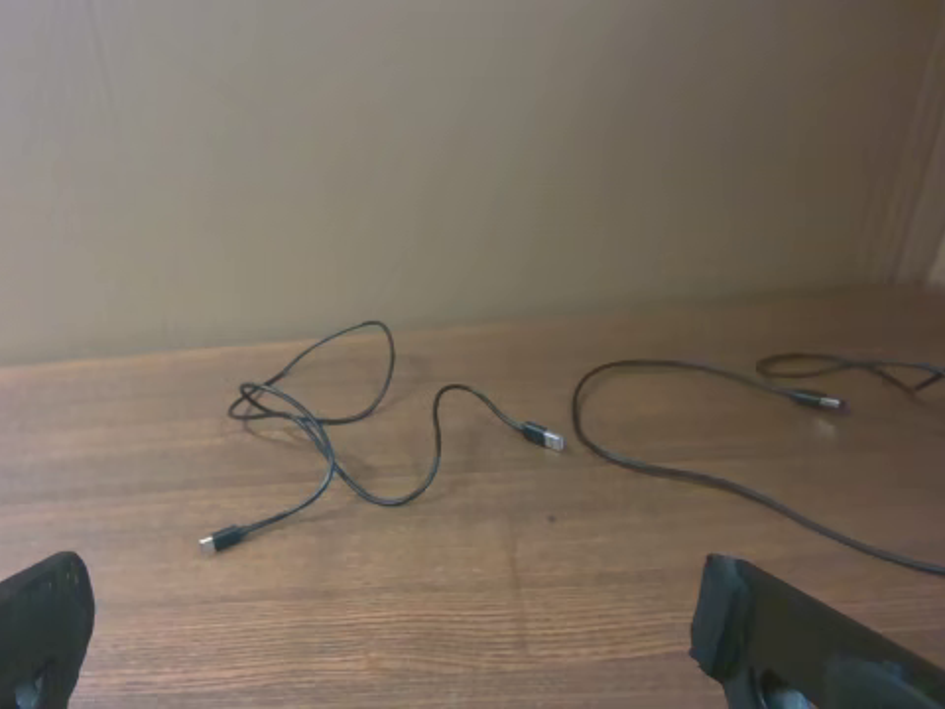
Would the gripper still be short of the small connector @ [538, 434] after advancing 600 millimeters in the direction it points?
no
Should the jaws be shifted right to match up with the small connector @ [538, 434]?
yes
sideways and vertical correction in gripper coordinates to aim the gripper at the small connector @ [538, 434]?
90 millimeters to the right / 160 millimeters down
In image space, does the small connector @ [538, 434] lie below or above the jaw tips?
above
